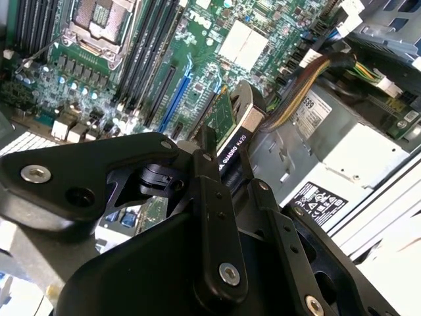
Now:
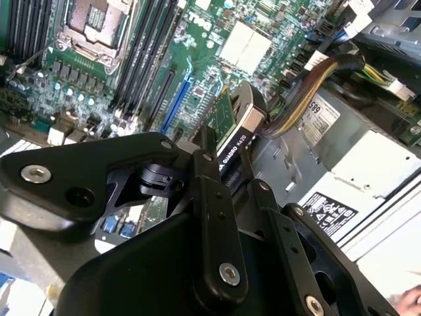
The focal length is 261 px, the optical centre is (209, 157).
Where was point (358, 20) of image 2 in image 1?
[350, 20]
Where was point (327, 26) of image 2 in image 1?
[321, 26]
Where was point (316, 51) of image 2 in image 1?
[310, 49]
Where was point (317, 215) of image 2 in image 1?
[309, 204]
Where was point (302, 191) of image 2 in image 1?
[295, 181]
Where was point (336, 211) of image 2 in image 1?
[327, 201]
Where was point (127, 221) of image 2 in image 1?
[128, 210]
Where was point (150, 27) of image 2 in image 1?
[152, 24]
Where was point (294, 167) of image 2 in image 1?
[288, 159]
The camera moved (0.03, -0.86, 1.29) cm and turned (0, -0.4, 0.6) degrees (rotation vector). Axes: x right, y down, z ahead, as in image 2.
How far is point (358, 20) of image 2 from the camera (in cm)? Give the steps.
In image 1: (350, 20)
Lens distortion: small
With the camera's turn undone = (350, 20) rotated by (0, 0.4, -0.6) degrees = (351, 18)
Parallax in x = 351 - 358 = -7 px, too small to triangulate
Depth ~ 23.0 cm
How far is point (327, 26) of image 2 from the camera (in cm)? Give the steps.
In image 1: (321, 26)
Lens distortion: small
With the camera's turn undone = (321, 26) rotated by (0, 0.4, -0.6) degrees = (322, 24)
Parallax in x = 322 - 327 = -5 px, too small to triangulate
Depth ~ 27.9 cm
